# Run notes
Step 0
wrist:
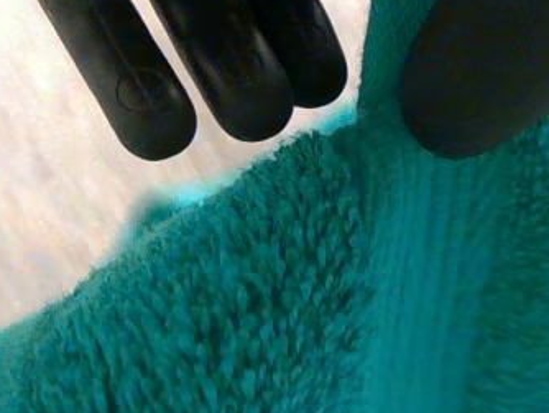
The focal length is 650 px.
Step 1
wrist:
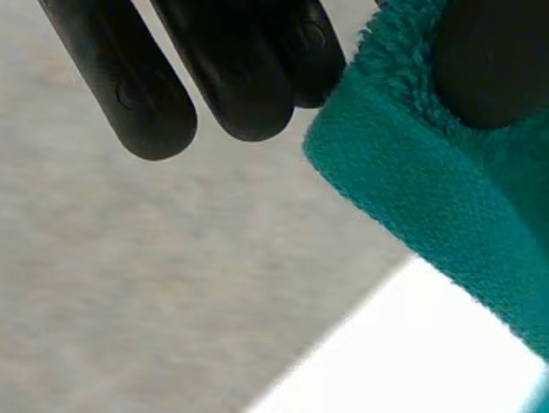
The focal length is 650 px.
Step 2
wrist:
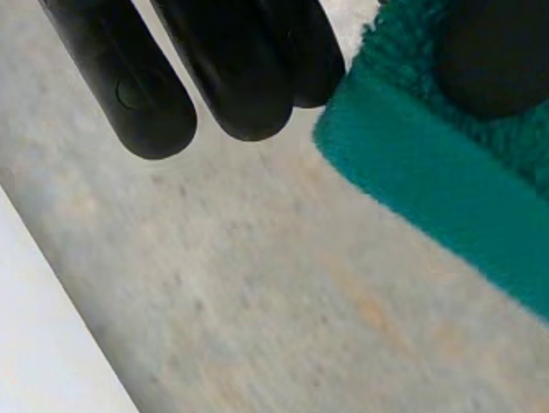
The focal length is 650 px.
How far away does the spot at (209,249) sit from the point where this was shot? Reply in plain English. Roughly 62.1 centimetres from the viewpoint.
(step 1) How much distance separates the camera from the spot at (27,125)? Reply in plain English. 65.6 centimetres or so.
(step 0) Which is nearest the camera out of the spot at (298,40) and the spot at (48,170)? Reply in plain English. The spot at (298,40), it seems.
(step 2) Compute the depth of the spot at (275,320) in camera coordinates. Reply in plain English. The depth is 58.0 centimetres.
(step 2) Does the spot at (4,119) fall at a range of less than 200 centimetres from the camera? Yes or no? Yes
